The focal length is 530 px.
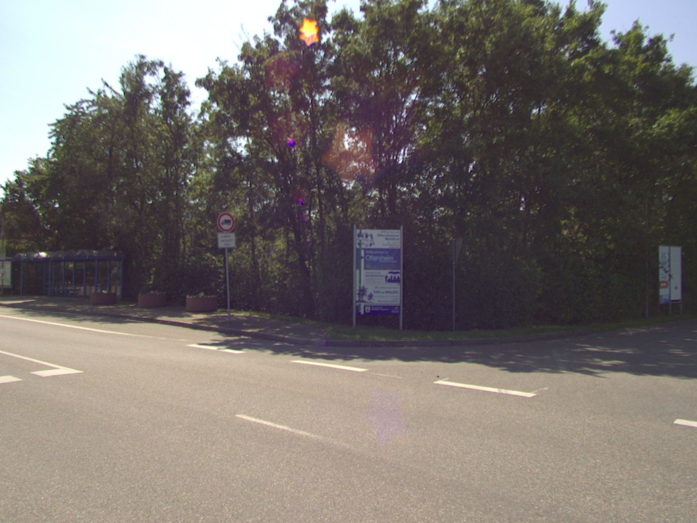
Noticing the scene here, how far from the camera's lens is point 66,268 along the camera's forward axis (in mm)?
36120

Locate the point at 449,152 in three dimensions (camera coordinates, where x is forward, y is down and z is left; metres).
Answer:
(15.22, -2.97, -2.80)

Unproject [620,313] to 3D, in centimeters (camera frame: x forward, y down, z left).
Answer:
(2220, 202, -1078)

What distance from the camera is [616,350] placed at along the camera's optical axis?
1236cm

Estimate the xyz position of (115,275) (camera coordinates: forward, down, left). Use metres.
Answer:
(31.98, 0.87, 14.48)

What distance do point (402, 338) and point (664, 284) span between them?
17657 millimetres

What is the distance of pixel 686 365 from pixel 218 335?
10.5 metres

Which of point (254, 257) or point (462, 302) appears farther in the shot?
point (254, 257)

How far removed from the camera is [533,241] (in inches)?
860

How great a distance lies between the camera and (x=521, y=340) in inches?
562

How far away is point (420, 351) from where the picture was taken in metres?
11.6

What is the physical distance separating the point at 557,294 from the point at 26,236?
32.4m

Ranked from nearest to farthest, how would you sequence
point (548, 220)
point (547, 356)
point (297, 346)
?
point (547, 356) → point (297, 346) → point (548, 220)

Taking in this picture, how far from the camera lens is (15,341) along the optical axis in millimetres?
11595

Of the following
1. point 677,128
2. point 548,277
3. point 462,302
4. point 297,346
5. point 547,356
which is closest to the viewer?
point 547,356

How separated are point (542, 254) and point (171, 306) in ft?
51.3

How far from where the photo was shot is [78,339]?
12.5 m

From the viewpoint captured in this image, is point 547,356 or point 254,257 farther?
point 254,257

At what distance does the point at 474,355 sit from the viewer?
11168mm

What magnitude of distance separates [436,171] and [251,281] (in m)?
9.80

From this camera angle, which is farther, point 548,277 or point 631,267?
point 631,267

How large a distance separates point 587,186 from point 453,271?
6.50 meters

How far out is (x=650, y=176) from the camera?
78.0 ft
